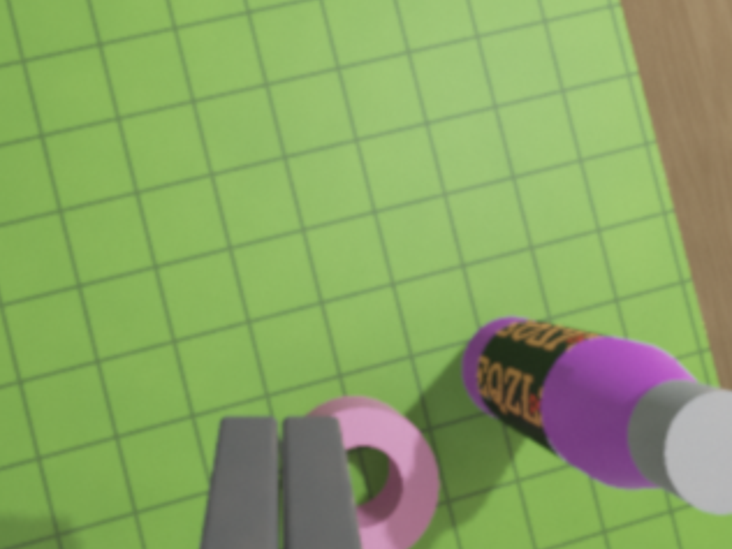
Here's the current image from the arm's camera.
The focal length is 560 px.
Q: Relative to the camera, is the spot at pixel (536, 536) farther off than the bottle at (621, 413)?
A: yes
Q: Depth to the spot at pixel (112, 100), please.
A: 21.3 cm
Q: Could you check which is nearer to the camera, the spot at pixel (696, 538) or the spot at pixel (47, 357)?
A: the spot at pixel (47, 357)
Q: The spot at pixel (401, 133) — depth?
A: 24.3 cm
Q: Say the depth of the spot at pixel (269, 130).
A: 22.9 cm
